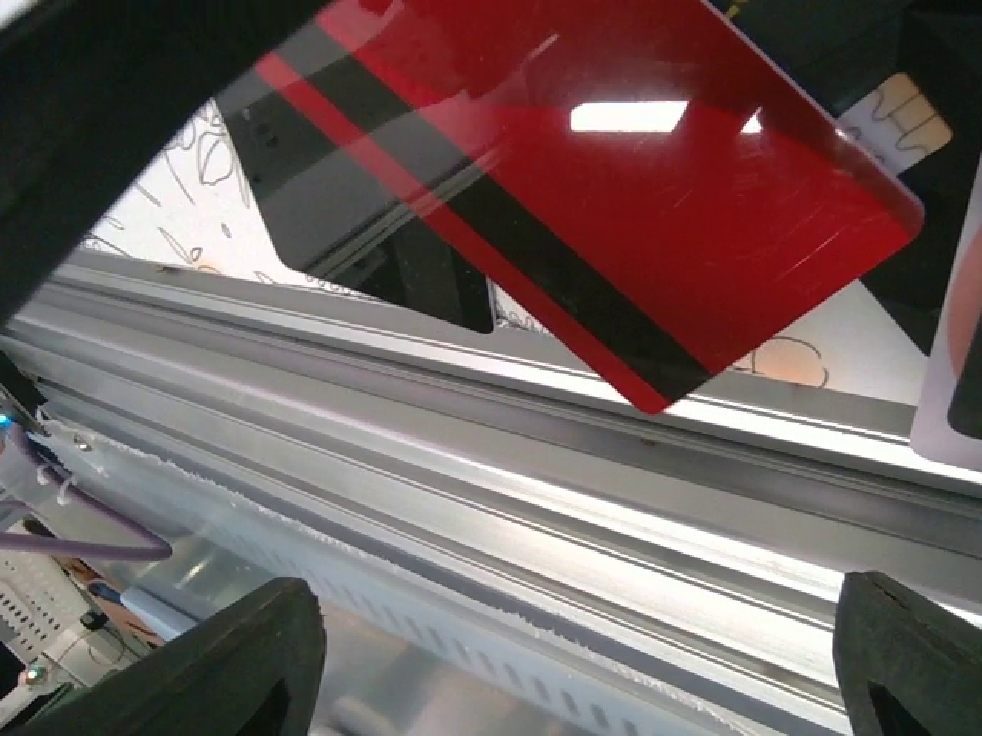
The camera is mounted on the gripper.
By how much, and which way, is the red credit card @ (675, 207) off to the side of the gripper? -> About 1.0 cm to the right.
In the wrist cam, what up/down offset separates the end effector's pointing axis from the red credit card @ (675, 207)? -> Target offset 5.5 cm up.
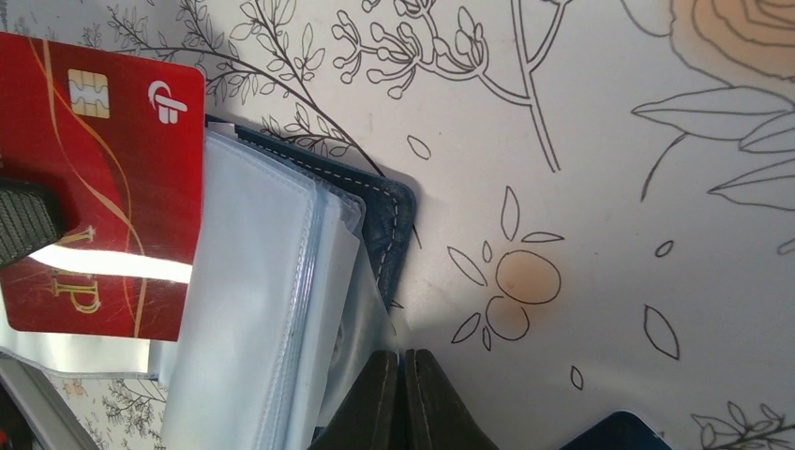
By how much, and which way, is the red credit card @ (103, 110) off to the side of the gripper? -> About 8.0 cm to the left.
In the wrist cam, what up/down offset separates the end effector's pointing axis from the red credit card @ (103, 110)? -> Target offset 5.5 cm up.
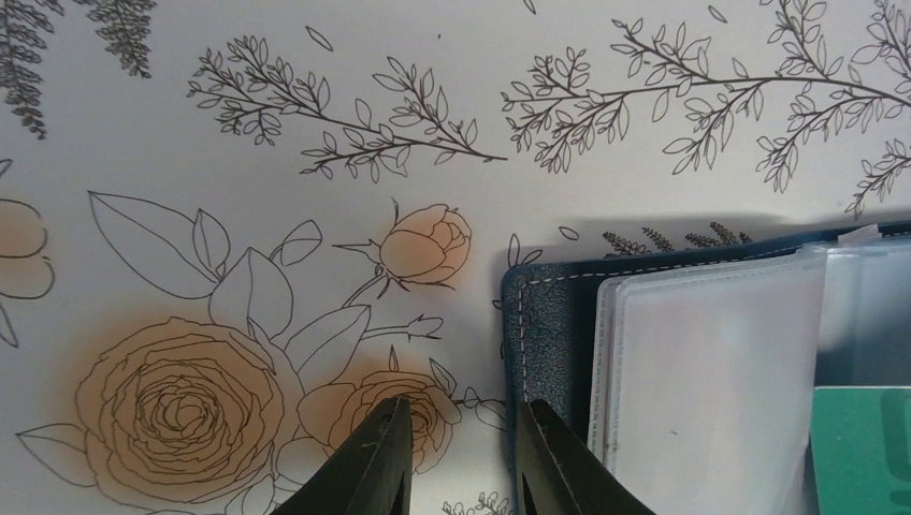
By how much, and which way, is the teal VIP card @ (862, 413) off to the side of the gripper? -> About 9.5 cm to the right.
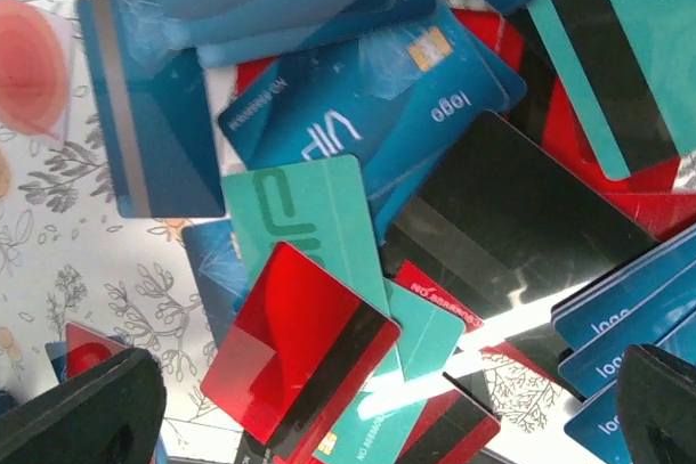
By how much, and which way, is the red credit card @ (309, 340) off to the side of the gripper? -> About 3.1 cm to the left.
